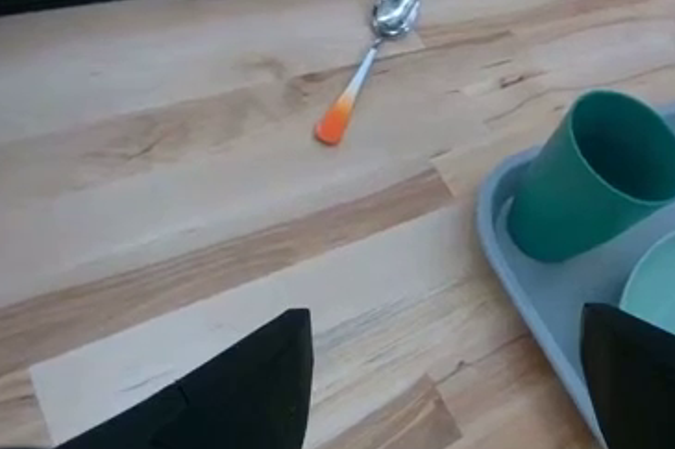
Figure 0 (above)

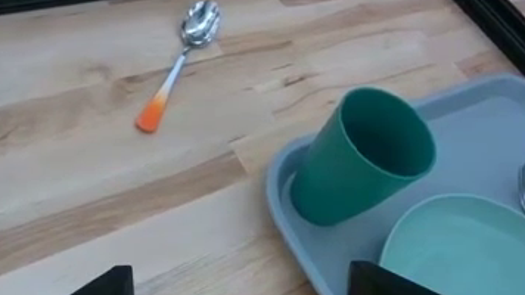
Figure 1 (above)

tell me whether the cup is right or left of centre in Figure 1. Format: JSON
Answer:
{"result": "right"}
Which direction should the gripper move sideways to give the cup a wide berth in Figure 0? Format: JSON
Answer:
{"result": "left"}
